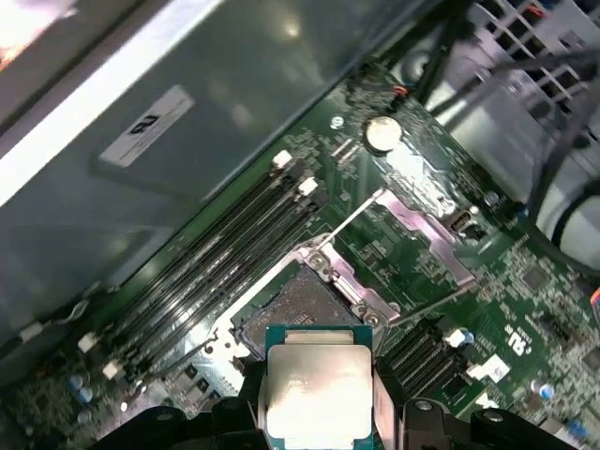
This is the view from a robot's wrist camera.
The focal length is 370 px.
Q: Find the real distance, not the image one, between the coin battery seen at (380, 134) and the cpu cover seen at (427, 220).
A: 2.2 in.
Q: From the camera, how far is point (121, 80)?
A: 2.8 in.
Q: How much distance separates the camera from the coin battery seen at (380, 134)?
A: 8.4 in.
